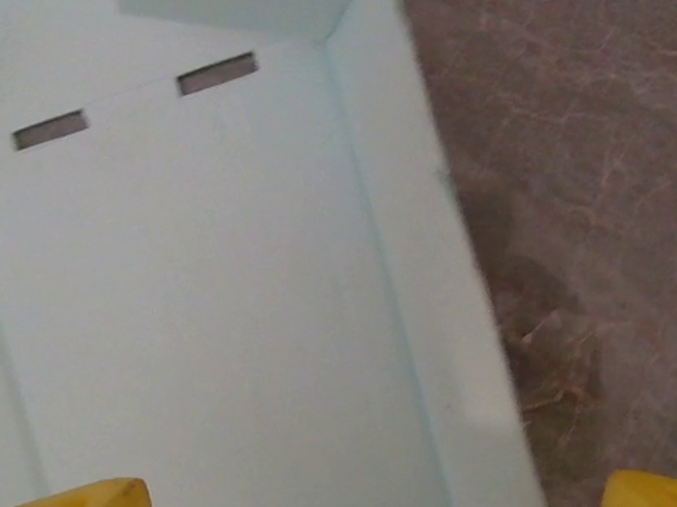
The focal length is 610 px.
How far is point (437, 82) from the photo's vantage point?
0.452 ft

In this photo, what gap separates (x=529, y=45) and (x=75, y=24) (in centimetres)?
10.9

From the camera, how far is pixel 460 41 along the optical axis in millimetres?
137

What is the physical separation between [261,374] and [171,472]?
35 mm

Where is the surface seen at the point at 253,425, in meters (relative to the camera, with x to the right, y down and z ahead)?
(-0.021, 0.042, 0.147)

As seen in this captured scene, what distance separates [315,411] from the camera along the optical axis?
145 millimetres

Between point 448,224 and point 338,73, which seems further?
point 338,73

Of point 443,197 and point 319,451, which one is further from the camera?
point 319,451

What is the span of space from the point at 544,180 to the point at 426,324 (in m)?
0.04

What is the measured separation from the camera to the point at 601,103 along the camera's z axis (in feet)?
0.43

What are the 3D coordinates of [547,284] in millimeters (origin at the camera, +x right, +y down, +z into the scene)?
(47, 7, 134)

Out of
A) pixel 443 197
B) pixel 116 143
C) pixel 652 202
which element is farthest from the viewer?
pixel 116 143

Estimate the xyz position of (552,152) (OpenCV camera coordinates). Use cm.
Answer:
(4.8, -2.3, 13.4)

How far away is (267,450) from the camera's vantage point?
0.15 metres

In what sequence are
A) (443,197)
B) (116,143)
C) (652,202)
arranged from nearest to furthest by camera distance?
(443,197), (652,202), (116,143)

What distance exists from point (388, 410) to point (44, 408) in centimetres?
8.8

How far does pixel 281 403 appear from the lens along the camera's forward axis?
146 millimetres

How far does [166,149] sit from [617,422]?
0.405 feet

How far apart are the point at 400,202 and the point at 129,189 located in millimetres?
67

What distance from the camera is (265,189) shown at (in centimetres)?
14.5

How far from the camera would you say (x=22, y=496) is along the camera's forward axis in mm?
159

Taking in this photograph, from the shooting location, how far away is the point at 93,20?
0.15 meters
